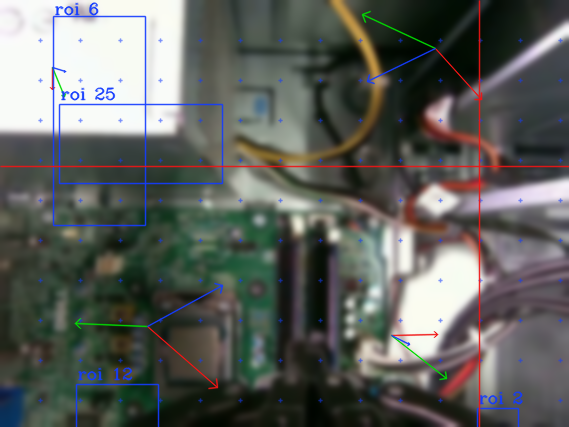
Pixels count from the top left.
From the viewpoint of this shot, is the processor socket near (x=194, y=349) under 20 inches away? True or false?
True

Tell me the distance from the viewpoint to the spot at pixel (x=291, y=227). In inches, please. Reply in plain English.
The camera sees the spot at pixel (x=291, y=227) at a depth of 9 inches.

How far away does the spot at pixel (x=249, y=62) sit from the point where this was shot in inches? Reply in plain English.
From the lens, the spot at pixel (x=249, y=62) is about 9 inches away.

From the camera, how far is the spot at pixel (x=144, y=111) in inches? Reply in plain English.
The image puts the spot at pixel (x=144, y=111) at a depth of 3 inches.

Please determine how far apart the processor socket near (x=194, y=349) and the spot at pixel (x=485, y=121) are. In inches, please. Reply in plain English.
The estimated distance from the spot at pixel (x=485, y=121) to the processor socket near (x=194, y=349) is 8 inches.

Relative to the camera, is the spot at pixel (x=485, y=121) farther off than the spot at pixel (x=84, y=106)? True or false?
True

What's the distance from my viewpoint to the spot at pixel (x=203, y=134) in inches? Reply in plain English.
The camera depth at the spot at pixel (x=203, y=134) is 4 inches.

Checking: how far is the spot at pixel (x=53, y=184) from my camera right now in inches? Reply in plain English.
Looking through the camera, the spot at pixel (x=53, y=184) is about 7 inches away.

